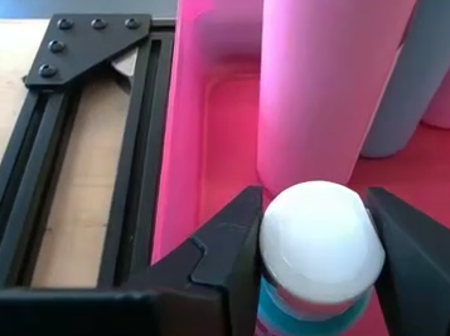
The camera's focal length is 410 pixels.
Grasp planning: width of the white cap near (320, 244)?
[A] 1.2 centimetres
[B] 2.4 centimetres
B
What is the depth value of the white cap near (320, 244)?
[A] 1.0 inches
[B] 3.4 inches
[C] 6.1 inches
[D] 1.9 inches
B
